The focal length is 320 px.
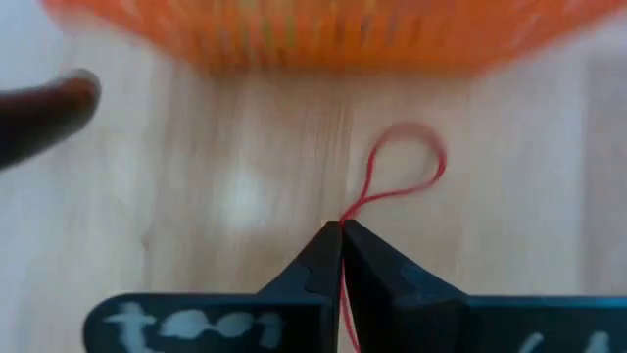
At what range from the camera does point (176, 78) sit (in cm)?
13.3

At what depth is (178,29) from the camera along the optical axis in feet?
0.367

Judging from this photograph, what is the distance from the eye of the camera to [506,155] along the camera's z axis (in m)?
0.120

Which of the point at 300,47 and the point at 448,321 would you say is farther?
the point at 300,47

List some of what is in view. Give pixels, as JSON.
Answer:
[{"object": "red rubber band", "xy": [407, 168]}]

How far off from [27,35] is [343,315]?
0.596 ft

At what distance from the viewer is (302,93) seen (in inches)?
5.06

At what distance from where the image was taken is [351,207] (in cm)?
12.2

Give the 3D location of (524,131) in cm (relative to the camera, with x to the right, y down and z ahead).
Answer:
(8.0, -1.8, 12.0)

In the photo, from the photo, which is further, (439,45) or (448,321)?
(439,45)

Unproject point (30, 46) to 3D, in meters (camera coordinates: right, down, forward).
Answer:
(-0.127, -0.059, 0.140)

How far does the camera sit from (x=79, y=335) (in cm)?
12.5

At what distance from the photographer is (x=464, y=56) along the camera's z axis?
0.386 ft

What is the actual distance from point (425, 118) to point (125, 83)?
0.126m

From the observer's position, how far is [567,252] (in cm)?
11.5

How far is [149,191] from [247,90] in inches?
2.26

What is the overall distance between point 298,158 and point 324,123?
0.058 ft

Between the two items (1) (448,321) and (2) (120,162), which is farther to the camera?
(2) (120,162)
